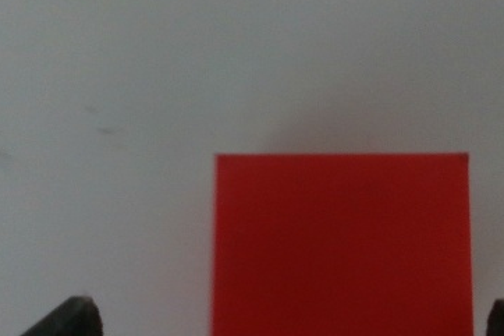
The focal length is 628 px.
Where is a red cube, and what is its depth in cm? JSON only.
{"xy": [340, 282], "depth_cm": 12.0}
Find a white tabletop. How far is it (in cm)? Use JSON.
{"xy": [22, 89], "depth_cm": 17.5}
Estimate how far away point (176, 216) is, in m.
0.170
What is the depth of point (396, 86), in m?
0.172
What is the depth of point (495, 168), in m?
0.169
